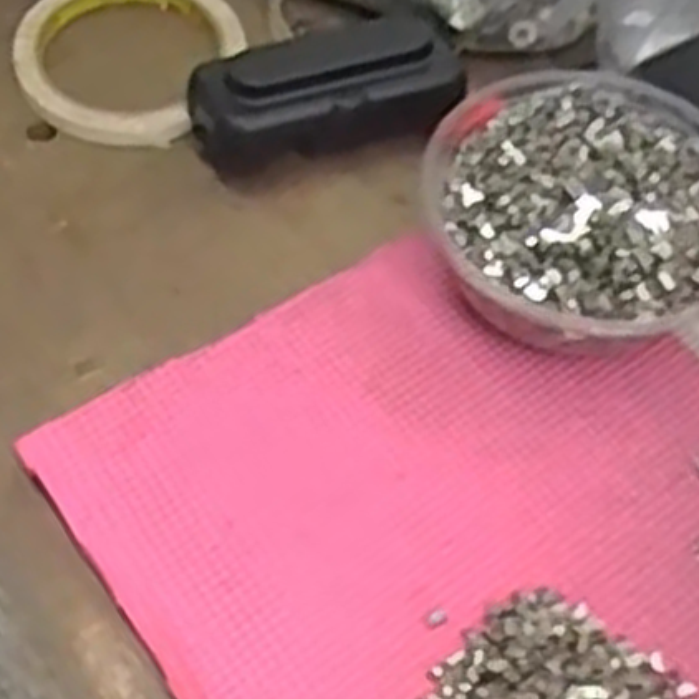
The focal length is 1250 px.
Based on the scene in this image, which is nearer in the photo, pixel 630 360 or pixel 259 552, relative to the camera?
pixel 259 552

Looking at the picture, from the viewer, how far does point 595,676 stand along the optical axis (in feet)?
1.228

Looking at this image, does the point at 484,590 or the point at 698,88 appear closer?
the point at 484,590

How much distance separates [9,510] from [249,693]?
0.105 metres

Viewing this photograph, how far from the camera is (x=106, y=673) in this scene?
0.383m

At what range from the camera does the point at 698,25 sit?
522 mm

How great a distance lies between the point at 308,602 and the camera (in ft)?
1.292

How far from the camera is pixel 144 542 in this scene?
15.58 inches

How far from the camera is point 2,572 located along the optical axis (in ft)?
1.310

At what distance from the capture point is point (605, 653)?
0.384m

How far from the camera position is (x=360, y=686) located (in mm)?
379

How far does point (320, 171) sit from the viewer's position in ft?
1.659

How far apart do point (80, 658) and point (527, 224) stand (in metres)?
0.208

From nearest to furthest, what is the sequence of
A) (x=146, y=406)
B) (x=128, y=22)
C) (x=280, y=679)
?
(x=280, y=679)
(x=146, y=406)
(x=128, y=22)

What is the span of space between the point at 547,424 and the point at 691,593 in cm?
7.3

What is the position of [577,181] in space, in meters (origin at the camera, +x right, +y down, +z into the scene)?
(0.078, -0.058, 0.442)

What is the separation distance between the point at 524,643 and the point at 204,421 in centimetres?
12.9

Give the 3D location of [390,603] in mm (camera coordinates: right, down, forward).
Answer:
(13, 80, 395)

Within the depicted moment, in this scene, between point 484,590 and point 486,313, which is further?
point 486,313

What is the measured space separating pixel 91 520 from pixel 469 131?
0.194m

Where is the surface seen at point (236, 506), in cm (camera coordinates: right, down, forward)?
(-3.7, 5.2, 40.8)

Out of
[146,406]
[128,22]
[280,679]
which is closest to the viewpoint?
[280,679]
